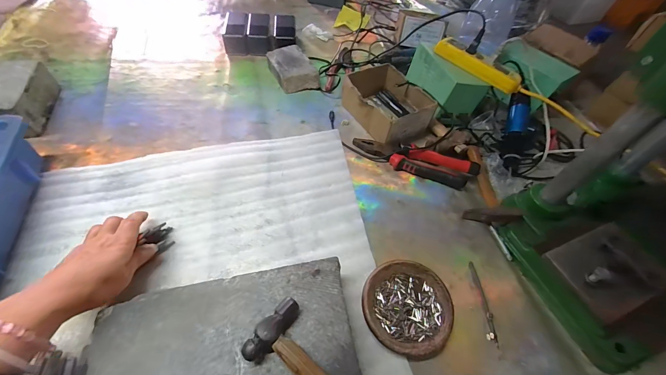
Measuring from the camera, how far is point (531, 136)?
64.1 centimetres

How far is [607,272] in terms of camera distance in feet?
1.220

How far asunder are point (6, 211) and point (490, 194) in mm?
690

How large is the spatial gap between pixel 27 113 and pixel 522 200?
0.840 metres

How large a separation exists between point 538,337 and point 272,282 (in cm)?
34.4

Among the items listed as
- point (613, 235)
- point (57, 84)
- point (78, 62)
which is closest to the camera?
point (613, 235)

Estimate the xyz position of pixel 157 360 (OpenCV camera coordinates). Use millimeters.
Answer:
(-163, 161, 268)

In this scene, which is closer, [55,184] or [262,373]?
[262,373]

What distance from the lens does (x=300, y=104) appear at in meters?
0.632

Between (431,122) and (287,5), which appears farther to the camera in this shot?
(287,5)

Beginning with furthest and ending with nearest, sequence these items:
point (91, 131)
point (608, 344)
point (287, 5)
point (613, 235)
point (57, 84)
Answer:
point (287, 5) → point (57, 84) → point (91, 131) → point (613, 235) → point (608, 344)

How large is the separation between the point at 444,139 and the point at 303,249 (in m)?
0.334

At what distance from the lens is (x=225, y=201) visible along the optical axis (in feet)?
1.462

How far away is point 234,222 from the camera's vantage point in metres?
0.427

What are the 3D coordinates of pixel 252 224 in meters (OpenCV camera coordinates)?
(-0.118, 0.054, 0.428)

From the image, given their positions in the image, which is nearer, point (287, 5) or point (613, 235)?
point (613, 235)

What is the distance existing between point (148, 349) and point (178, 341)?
0.026 metres

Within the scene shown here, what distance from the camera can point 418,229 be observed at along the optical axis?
460mm

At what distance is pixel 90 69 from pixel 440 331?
2.759 feet

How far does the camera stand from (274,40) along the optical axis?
710 mm

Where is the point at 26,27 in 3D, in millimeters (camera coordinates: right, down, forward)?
(-752, -394, 711)

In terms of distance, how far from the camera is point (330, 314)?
1.001 ft

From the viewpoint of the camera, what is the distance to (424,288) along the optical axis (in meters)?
0.389
